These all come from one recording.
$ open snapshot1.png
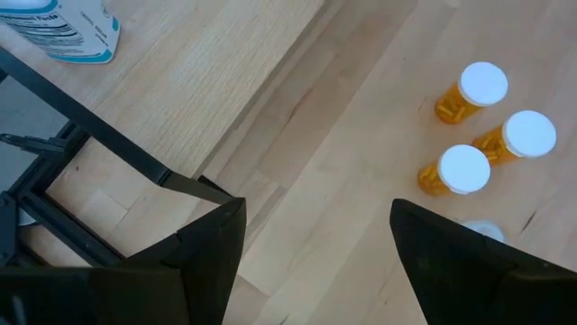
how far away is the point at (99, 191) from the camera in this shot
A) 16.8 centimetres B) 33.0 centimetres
B
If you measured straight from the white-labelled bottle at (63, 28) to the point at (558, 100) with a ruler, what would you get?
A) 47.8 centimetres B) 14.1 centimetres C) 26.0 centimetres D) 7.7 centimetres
A
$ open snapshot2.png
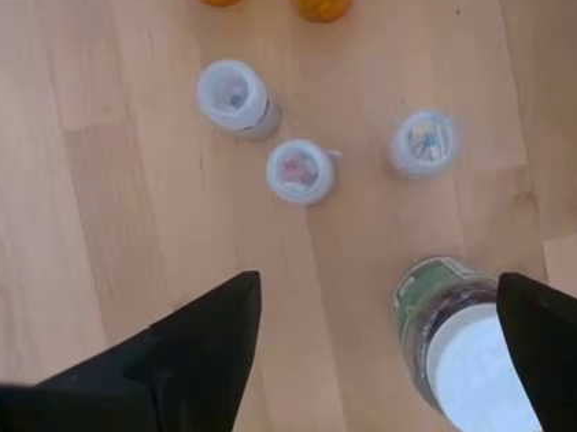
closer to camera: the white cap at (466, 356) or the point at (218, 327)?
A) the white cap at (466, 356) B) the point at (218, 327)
B
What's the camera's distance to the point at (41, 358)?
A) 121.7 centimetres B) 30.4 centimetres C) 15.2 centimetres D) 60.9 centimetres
B
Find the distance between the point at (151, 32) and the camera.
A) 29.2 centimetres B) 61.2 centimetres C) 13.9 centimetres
A
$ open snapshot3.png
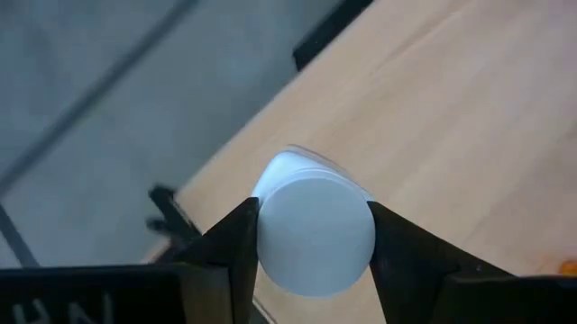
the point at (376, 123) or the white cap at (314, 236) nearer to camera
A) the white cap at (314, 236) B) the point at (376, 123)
A
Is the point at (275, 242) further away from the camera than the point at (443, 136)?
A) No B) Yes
A
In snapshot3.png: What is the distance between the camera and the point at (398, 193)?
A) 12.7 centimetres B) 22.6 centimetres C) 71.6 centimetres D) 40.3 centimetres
B
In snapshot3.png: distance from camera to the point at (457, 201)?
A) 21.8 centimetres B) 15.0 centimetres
A
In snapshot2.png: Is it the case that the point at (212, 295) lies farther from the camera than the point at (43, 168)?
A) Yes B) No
B
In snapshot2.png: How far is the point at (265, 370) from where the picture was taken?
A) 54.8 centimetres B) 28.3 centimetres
B
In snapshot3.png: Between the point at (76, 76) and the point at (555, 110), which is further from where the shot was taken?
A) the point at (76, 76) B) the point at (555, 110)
A
